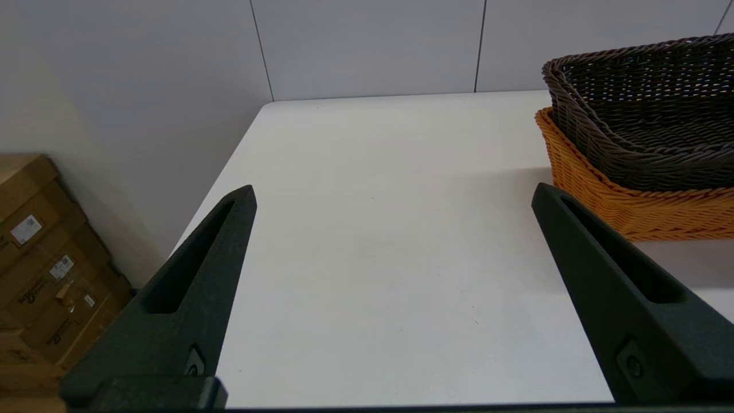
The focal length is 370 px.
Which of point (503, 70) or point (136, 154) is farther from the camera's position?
point (136, 154)

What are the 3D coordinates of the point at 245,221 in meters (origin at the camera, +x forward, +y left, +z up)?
(0.112, 0.039, -0.003)

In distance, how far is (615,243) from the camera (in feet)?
0.304

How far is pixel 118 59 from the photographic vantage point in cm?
66.0

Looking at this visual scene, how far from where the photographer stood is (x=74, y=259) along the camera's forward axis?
0.899 m

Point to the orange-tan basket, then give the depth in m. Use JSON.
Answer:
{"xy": [631, 209], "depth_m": 0.312}

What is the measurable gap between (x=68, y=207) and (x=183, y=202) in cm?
28.6

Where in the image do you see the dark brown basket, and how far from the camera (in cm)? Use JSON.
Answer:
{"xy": [648, 108], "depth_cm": 46.8}

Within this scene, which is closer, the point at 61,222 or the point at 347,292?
the point at 347,292

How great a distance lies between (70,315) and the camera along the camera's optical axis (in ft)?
2.914

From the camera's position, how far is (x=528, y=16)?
0.612 meters

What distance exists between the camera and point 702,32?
2.056 ft

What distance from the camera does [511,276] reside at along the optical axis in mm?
369

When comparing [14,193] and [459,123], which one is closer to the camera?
[459,123]

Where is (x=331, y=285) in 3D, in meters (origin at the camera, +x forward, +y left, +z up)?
(0.369, 0.041, -0.074)

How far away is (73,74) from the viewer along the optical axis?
2.223 feet

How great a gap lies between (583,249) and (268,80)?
68.7 cm

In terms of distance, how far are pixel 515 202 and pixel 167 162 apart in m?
0.716

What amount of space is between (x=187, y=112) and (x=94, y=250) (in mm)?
534
